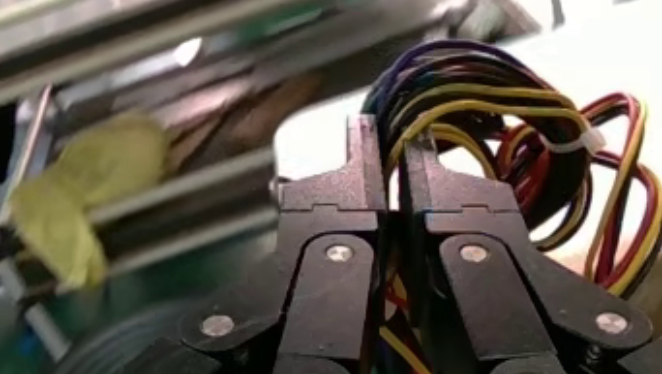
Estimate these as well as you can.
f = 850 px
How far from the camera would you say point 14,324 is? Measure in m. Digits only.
2.32
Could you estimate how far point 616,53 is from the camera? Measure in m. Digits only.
0.97
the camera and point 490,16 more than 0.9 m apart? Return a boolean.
true
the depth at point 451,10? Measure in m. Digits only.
1.87
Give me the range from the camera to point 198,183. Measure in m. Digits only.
1.53
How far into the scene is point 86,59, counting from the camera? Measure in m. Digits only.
1.34
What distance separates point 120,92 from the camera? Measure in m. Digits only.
2.09
